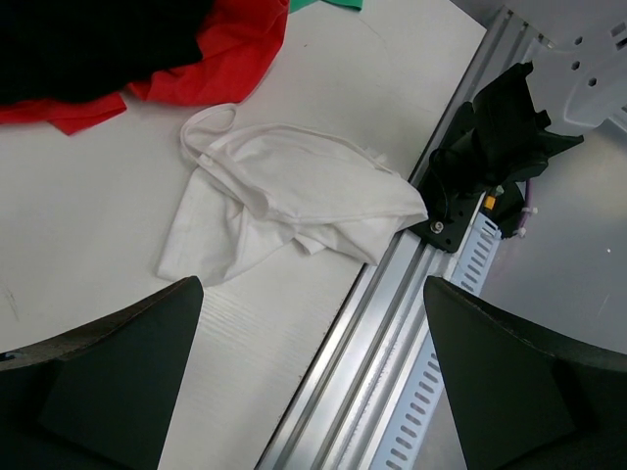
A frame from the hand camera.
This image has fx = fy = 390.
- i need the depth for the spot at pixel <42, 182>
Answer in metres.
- Roughly 0.324 m
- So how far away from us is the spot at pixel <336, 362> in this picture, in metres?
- Roughly 0.357 m
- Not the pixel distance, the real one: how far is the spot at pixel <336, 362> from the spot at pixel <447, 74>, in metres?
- Roughly 0.391 m
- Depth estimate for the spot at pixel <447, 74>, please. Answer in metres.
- Roughly 0.499 m
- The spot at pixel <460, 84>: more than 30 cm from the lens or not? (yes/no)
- Yes
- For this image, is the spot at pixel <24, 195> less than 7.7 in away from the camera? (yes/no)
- No
